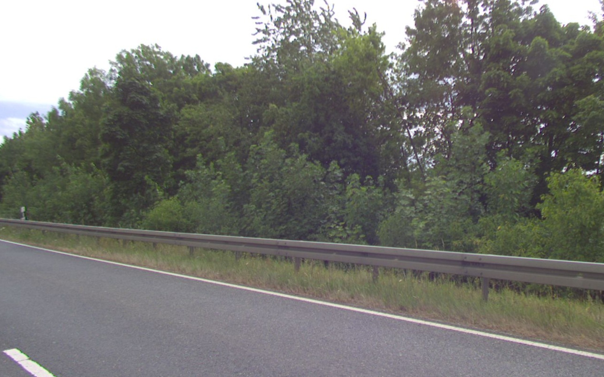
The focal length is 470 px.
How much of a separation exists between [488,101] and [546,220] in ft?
21.5

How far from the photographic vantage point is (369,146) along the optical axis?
17767 millimetres

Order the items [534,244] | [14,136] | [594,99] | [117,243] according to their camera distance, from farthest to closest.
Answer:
[14,136], [117,243], [594,99], [534,244]

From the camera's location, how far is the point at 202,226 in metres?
14.2

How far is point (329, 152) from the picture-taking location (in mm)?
16796

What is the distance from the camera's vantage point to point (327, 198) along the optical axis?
1263cm

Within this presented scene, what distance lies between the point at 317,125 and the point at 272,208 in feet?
20.7

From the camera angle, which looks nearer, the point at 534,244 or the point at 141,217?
the point at 534,244

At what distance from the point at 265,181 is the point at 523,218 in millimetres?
7280

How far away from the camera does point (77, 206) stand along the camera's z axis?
73.8ft

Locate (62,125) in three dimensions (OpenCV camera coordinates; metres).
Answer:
(-22.32, -5.77, 46.85)

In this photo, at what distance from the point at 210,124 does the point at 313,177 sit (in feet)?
40.0

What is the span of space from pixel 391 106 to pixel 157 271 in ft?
38.1

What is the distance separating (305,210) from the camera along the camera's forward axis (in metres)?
13.1

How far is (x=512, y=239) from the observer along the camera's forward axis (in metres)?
8.03

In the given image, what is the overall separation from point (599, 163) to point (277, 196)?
913 cm

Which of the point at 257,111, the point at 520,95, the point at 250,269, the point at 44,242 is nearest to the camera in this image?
the point at 250,269

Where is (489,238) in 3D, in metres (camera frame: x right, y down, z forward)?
(3.73, 0.95, 8.98)

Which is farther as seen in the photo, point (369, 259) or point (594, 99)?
point (594, 99)

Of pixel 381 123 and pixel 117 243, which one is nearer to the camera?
pixel 117 243

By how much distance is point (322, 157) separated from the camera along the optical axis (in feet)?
54.8

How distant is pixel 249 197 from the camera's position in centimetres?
1521

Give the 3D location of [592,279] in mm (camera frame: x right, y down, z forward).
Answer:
(3279, 1003, 4985)
